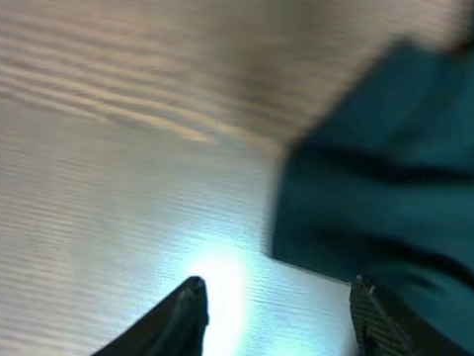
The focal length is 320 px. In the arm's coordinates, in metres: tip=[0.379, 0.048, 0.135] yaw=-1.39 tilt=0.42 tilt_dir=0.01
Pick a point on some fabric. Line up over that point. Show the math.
Fabric: at (436, 189)
Where the gripper would land: (263, 214)
Gap right in the image ≈ 0.137 m
Gap up in the image ≈ 0.020 m
Image right, in the arm's axes = (cos(yaw), sin(yaw)) = (cos(-1.39), sin(-1.39)) = (0.180, -0.984)
Image up, in the arm's axes = (-sin(yaw), cos(yaw)) = (0.984, 0.180)
Move = gap right × image right + gap up × image up = 0.137 × (0.180, -0.984) + 0.020 × (0.984, 0.180) = (0.044, -0.131) m
Target = tip + move = (0.379, 0.048) + (0.044, -0.131) = (0.423, -0.083) m
Length of the move = √(0.044² + (-0.131)²) = 0.138 m
Lined up before moving (within 0.02 m)? 0.138 ≥ 0.02, so no
